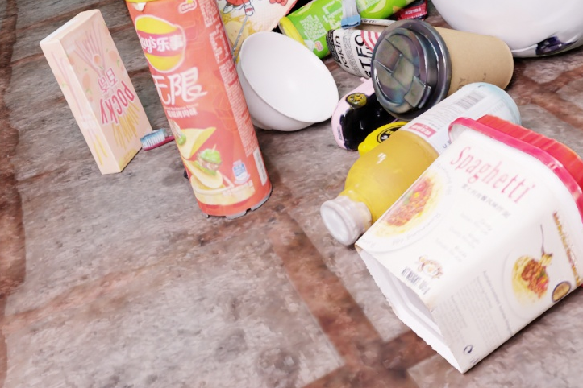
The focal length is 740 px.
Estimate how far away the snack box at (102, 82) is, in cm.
78.3
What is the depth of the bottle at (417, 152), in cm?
59.3
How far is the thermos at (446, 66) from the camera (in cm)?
69.7
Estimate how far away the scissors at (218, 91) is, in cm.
75.0
